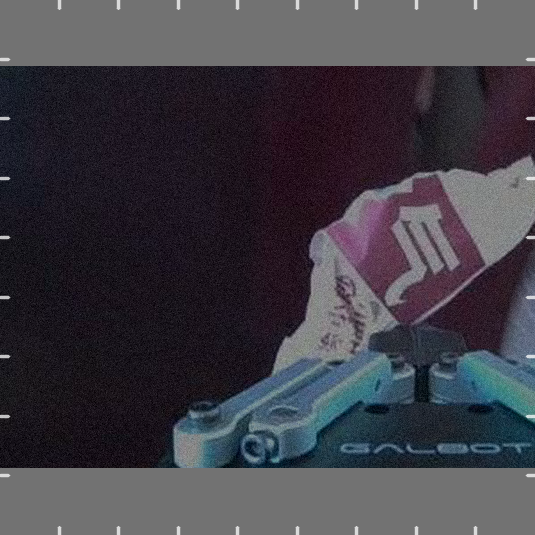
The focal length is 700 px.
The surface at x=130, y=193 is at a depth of 82 centimetres.
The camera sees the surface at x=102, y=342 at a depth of 96 centimetres.
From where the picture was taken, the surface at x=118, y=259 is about 89 centimetres away.
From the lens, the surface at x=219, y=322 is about 98 centimetres away.
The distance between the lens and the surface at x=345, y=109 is 80 centimetres.
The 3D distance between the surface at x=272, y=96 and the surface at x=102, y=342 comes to 39 centimetres.
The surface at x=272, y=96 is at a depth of 80 centimetres.
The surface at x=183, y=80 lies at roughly 74 centimetres from the camera.
